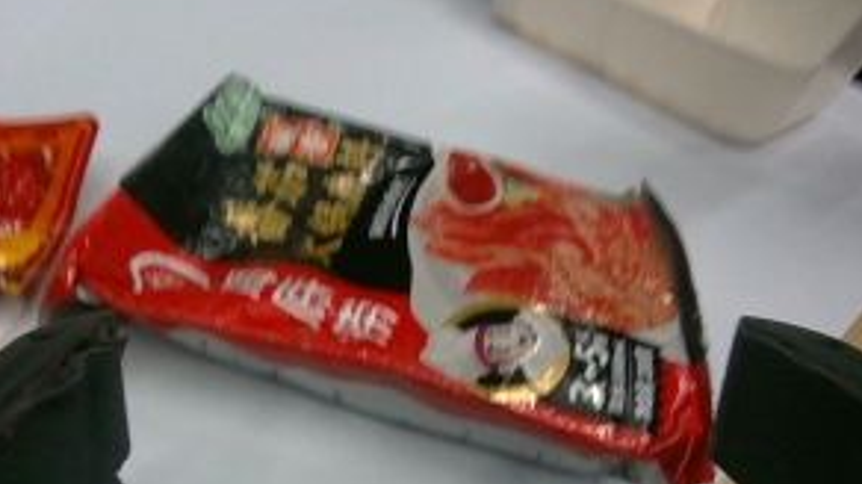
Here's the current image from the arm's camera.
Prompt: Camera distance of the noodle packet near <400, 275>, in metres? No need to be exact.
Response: About 0.22 m.

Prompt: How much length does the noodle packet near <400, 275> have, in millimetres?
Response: Looks like 192 mm.

